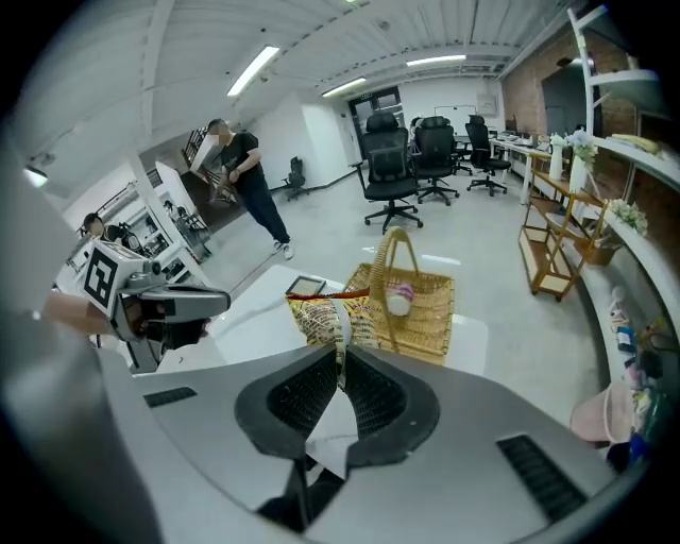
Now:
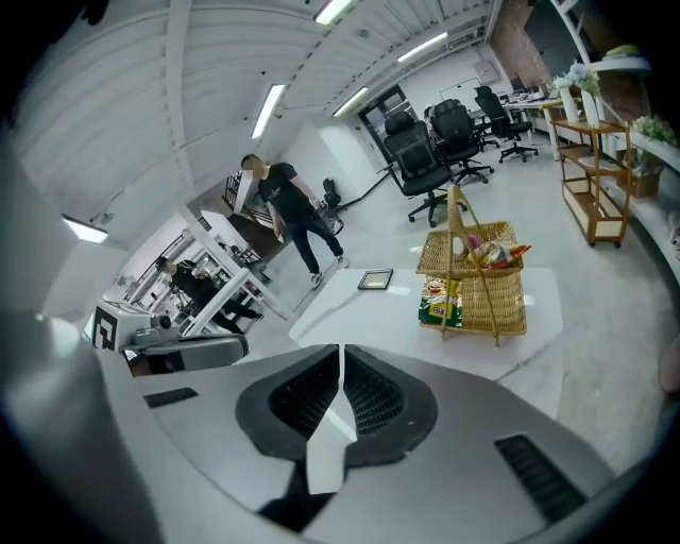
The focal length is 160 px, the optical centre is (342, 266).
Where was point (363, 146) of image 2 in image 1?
[343, 135]
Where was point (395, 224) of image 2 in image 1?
[352, 222]
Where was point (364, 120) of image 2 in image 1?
[352, 110]
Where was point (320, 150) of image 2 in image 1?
[297, 126]
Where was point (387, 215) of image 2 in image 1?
[347, 210]
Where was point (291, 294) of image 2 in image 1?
[231, 273]
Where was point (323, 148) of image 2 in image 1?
[301, 125]
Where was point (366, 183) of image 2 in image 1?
[335, 172]
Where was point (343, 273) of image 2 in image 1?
[277, 270]
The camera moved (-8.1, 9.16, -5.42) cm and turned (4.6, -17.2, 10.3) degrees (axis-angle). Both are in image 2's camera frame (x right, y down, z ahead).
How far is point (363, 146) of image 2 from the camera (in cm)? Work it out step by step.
In image 1: (343, 135)
Lens distortion: too large to triangulate
Depth ≈ 469.2 cm
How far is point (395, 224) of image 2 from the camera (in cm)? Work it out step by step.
In image 1: (352, 222)
Lens distortion: small
With the camera's turn undone = (352, 222) rotated by (-4.6, 17.2, -10.3) degrees = (394, 228)
Shift in y = 228 - 224 = 4 px, too small to triangulate
Depth ≈ 204.7 cm
